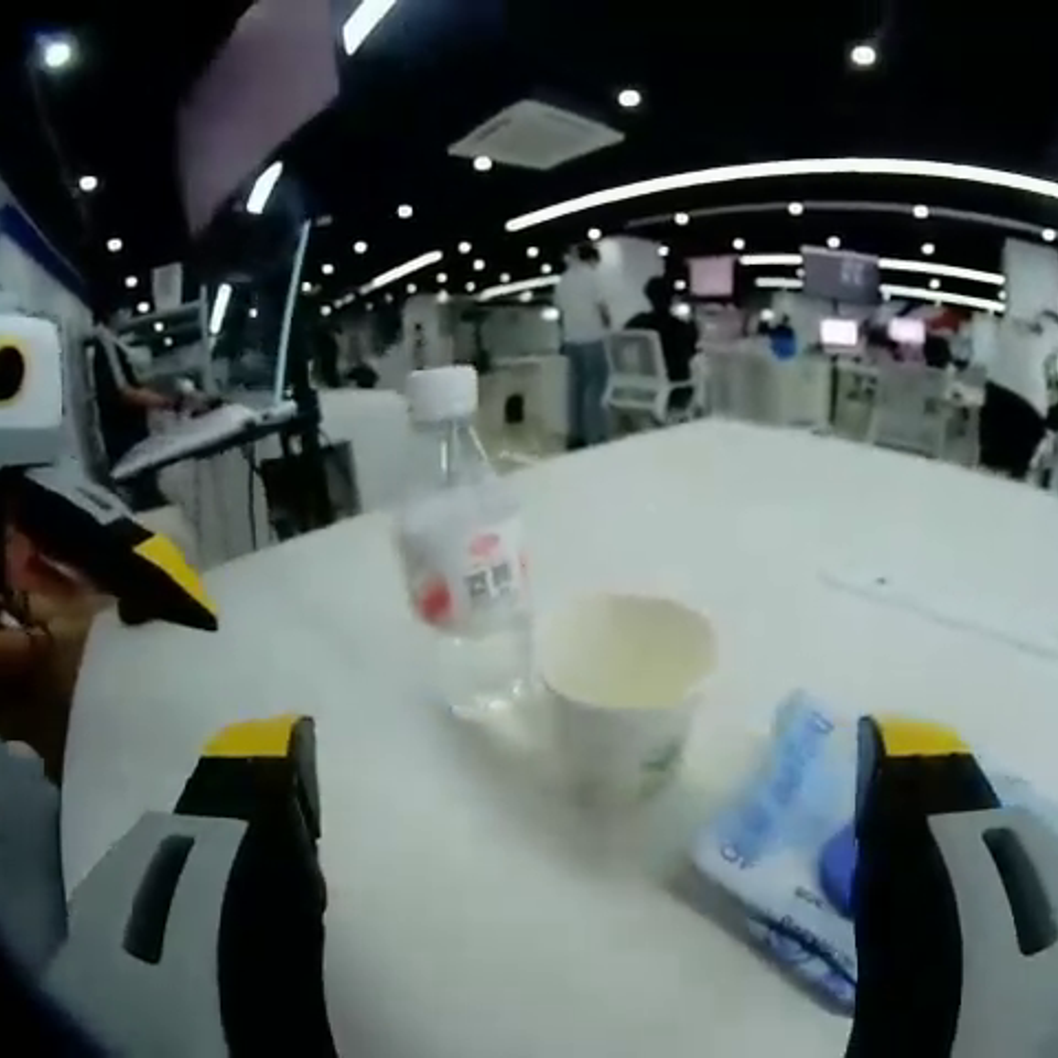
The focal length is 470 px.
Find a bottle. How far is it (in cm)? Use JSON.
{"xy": [457, 534], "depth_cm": 19.2}
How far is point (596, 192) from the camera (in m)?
3.901
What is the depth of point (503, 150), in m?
2.610
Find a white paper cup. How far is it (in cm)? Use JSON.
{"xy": [624, 660], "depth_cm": 18.3}
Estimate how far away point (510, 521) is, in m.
0.207
